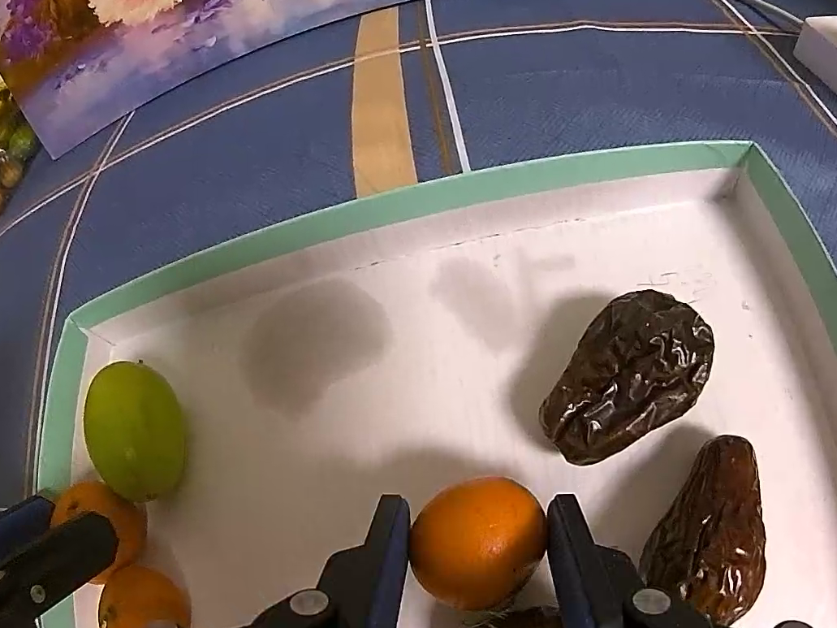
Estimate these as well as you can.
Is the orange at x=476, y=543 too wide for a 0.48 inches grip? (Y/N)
Y
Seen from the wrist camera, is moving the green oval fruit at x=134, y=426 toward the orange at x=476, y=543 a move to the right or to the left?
Right
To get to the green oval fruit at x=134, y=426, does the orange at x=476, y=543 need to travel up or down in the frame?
Up
